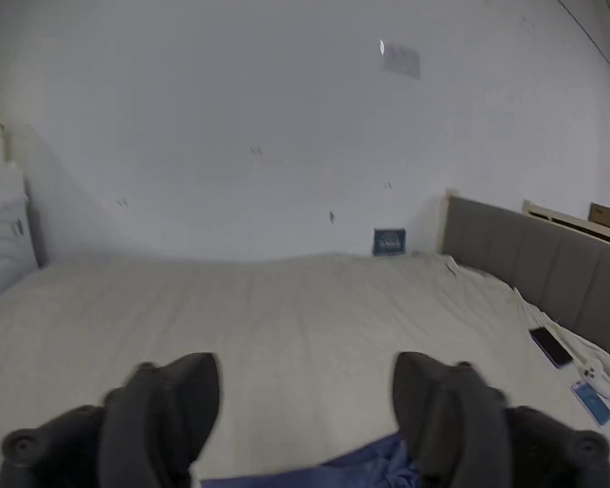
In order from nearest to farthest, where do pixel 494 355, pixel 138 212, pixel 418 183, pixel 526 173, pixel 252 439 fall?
pixel 252 439
pixel 494 355
pixel 138 212
pixel 418 183
pixel 526 173

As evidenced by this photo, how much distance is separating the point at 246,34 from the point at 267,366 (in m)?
1.23

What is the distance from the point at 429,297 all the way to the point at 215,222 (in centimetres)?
90.7

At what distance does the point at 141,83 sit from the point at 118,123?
0.20 meters

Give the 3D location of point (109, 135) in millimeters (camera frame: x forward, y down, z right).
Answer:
(877, -491, -893)

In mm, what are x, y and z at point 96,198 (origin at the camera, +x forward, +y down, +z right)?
(949, -216, -995)

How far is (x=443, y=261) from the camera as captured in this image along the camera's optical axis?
1.06 meters

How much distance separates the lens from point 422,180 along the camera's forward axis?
118.4cm

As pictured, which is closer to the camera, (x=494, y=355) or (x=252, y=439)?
(x=252, y=439)

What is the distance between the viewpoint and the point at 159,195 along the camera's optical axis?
3.301 feet

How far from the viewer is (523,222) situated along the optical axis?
0.69 m

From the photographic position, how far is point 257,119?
0.98 metres

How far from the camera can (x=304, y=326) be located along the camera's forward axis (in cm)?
63.9

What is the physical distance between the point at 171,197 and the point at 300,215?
0.59 metres

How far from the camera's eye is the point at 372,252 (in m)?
1.25

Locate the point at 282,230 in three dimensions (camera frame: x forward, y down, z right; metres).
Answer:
(1.141, -0.062, -0.102)

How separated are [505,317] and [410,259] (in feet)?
1.80

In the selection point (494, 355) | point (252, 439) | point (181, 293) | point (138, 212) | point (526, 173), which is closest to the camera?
point (252, 439)

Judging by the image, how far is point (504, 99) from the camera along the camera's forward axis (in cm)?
110.0

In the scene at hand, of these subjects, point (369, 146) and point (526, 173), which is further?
point (526, 173)

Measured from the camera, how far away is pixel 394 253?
4.153 ft

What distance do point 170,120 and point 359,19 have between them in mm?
988

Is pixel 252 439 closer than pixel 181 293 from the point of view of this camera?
Yes
